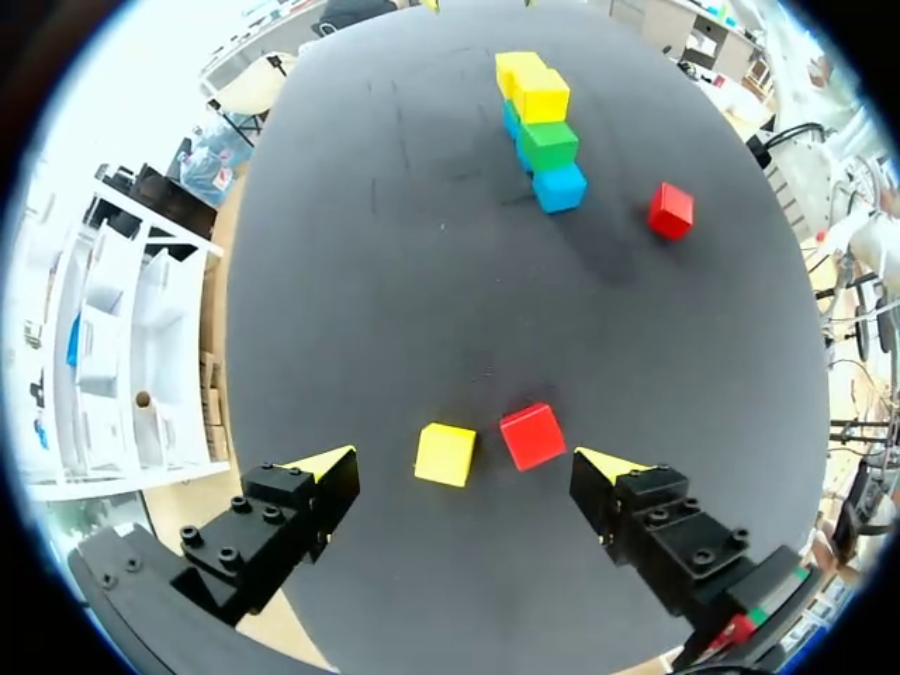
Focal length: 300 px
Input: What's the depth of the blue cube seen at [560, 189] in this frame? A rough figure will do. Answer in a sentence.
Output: The blue cube seen at [560, 189] sits 178 mm from the camera.
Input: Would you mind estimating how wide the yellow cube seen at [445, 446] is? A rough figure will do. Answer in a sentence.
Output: The width across the yellow cube seen at [445, 446] works out to 31 mm.
